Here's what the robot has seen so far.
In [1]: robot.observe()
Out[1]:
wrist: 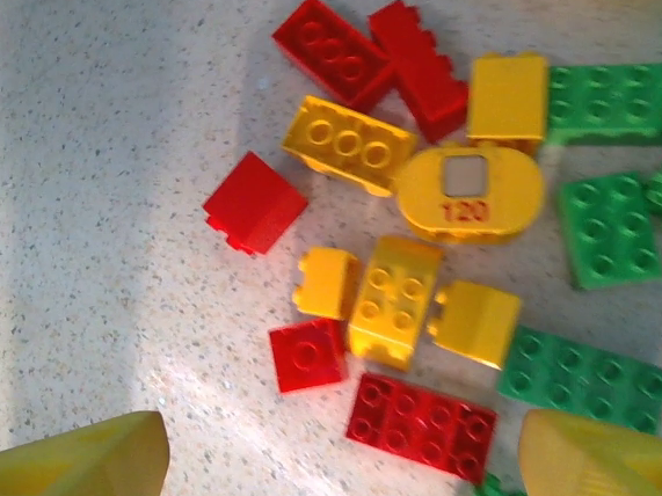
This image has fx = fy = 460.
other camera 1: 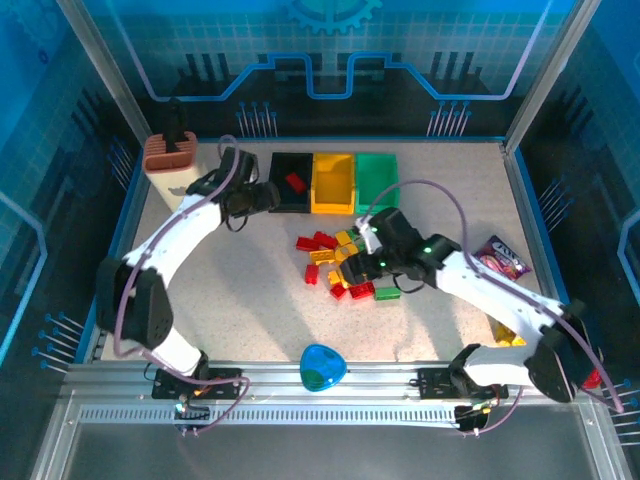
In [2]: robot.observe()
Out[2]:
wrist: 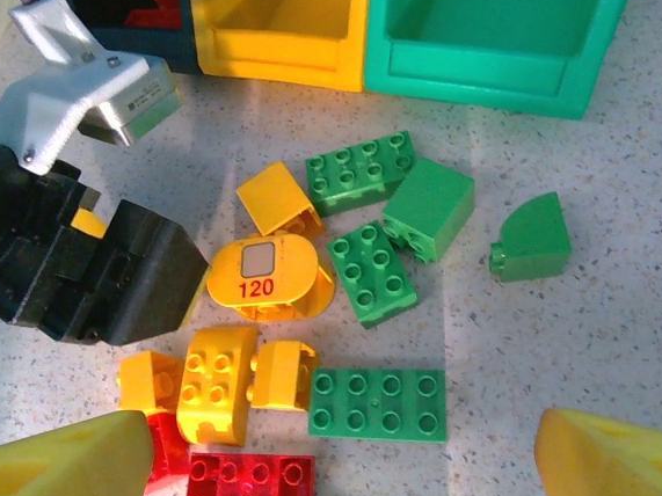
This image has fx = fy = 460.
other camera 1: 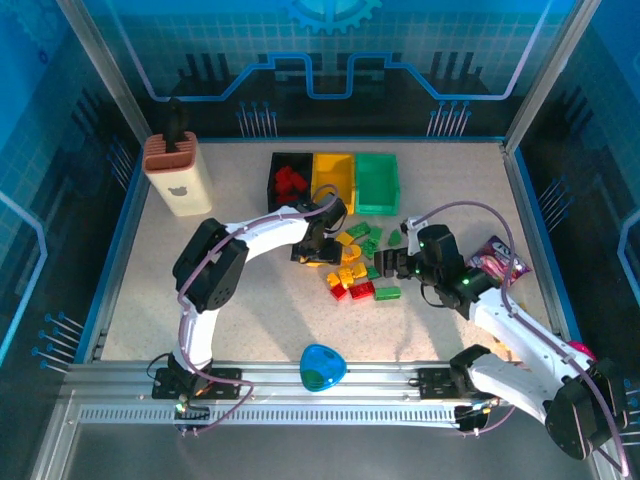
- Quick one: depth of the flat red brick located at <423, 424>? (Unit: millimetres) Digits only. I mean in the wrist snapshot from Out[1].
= 202
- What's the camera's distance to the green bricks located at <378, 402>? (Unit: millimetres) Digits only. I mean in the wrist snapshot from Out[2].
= 209
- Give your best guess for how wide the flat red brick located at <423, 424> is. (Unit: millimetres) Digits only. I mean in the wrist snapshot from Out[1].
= 31
